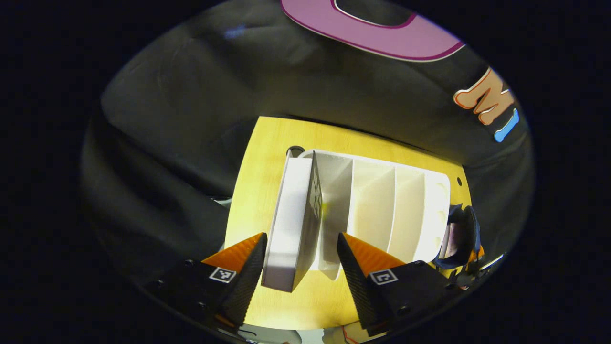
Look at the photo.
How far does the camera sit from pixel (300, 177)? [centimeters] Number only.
15.1
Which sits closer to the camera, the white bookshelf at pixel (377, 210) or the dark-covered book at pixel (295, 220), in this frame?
dark-covered book
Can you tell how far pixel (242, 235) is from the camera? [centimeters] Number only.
31.0
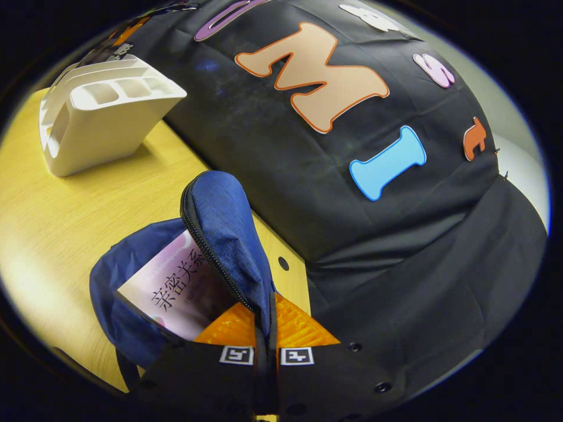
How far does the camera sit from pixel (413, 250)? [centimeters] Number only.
63.7
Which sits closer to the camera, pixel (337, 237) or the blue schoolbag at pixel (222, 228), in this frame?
blue schoolbag at pixel (222, 228)
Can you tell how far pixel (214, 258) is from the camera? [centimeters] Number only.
9.7
